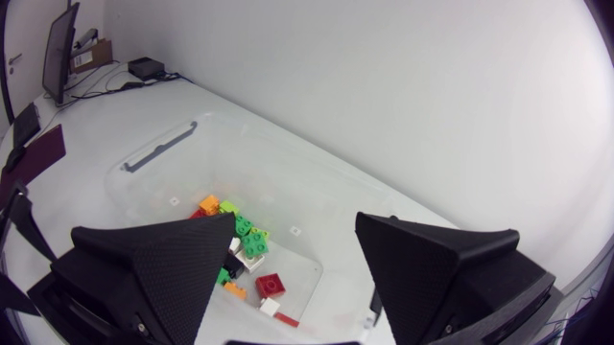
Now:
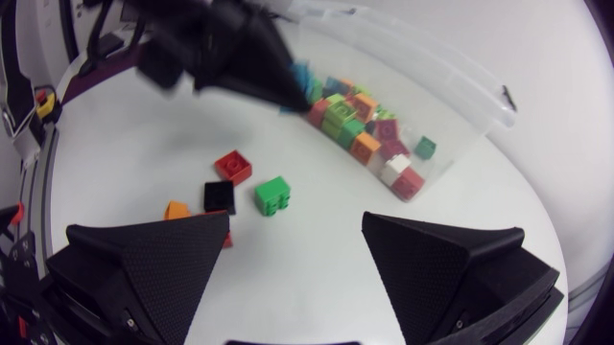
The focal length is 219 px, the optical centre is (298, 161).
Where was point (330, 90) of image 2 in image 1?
hidden
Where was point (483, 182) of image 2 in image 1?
hidden
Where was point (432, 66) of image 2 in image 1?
[238, 301]
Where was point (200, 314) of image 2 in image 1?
out of view
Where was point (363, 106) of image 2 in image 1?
hidden
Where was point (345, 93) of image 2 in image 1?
hidden
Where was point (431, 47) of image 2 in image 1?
[303, 162]
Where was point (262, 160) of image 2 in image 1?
hidden
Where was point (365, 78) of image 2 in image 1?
hidden
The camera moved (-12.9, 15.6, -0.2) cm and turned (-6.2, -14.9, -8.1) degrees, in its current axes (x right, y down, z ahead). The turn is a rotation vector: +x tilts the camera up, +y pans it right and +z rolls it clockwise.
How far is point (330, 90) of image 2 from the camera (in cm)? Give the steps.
Same point in image 1: hidden, so can't triangulate
Depth by eye ~ 26.7 cm
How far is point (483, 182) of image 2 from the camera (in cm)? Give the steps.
Same point in image 1: hidden, so can't triangulate
Depth by eye ~ 31.5 cm
